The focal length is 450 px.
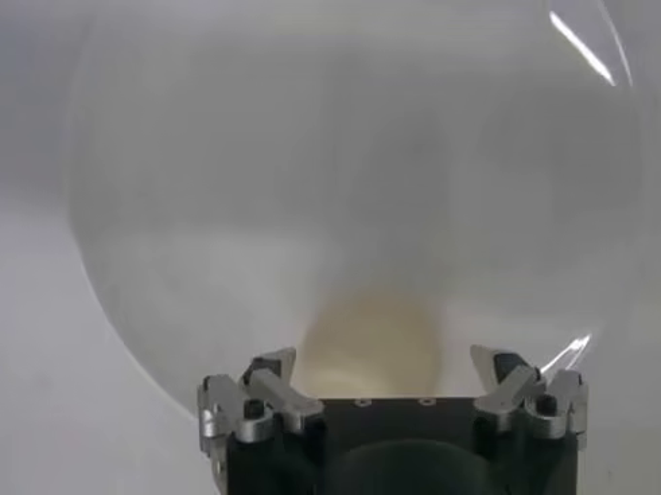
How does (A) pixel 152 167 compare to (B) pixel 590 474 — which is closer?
(A) pixel 152 167

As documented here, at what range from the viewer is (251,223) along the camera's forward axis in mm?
250

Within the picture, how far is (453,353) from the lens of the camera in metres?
0.264

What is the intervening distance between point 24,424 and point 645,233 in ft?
1.264

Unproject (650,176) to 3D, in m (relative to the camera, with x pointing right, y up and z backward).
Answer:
(0.202, 0.045, -0.264)

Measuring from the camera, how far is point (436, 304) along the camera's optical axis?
0.260 metres

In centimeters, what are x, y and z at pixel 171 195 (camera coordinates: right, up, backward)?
(-8.4, 2.8, -24.4)

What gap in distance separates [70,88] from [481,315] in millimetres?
259

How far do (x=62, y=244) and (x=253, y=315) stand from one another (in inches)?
4.25

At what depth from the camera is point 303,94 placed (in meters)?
0.244

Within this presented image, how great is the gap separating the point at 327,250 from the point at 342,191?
3.5cm

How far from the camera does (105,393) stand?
256mm

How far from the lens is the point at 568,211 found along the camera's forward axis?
0.259 meters

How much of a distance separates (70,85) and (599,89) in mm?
293

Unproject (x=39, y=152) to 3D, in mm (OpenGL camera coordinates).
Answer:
(-151, 49, -243)

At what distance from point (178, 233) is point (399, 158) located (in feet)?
0.422

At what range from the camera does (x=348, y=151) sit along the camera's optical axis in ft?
0.818

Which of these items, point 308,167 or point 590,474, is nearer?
point 308,167

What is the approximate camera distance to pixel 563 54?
0.805ft

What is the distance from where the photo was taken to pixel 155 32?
8.97 inches
